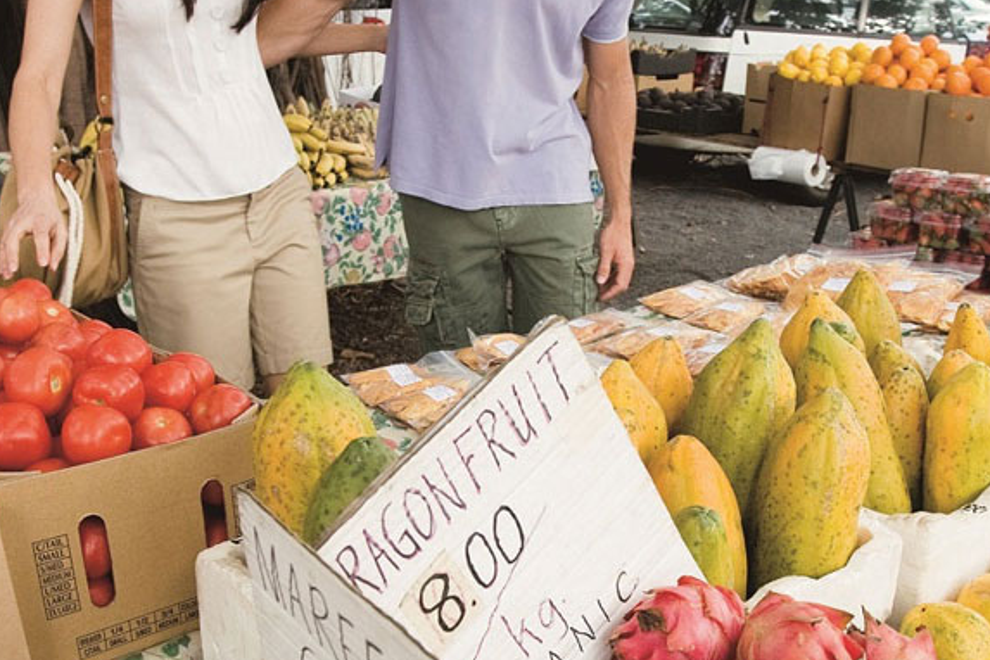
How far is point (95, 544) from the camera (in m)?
1.429
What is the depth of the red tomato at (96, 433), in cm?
147.4
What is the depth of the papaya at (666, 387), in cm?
160.3
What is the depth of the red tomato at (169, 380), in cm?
163.3
